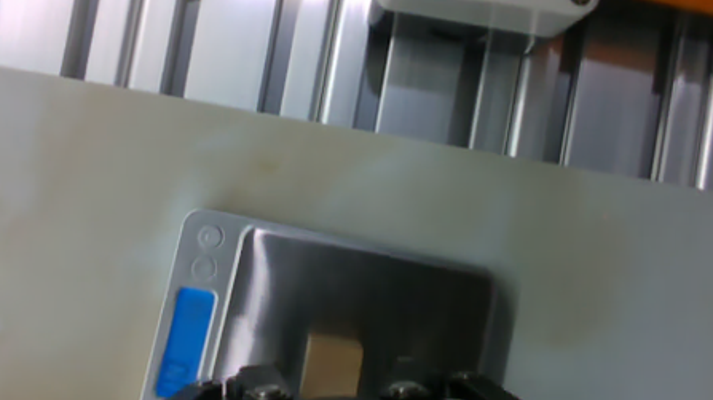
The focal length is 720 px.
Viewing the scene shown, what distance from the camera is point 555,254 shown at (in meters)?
0.293

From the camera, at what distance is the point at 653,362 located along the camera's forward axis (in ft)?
0.969

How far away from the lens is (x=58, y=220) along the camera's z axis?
0.928ft

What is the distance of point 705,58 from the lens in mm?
299

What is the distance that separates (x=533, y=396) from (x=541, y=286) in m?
0.044

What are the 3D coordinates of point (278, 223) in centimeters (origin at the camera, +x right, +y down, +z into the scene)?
(-3.0, 0.9, 27.9)

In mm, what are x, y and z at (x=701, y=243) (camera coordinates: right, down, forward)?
(140, 17, 297)

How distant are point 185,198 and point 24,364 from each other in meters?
0.089

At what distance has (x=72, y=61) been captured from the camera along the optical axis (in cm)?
28.6

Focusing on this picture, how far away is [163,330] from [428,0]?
156 millimetres

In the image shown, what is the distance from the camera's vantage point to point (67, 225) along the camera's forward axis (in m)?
0.283

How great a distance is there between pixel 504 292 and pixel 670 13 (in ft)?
0.432

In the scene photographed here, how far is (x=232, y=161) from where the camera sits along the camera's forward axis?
28.6 cm

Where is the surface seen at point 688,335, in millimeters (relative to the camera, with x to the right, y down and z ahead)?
(134, 55, 296)

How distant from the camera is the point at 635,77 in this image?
29.8 cm

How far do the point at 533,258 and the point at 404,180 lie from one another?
61 millimetres

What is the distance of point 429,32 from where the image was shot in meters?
0.278

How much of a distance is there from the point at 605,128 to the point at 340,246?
0.394ft
